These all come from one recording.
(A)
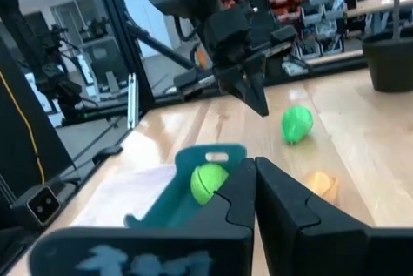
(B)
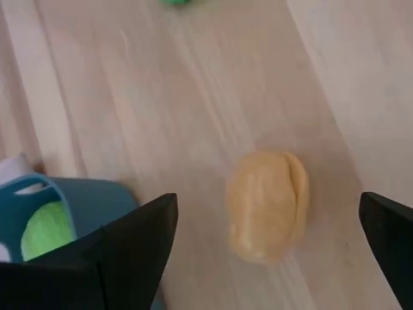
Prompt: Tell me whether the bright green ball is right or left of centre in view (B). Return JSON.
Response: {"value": "left"}

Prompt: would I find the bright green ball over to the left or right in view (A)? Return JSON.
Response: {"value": "right"}

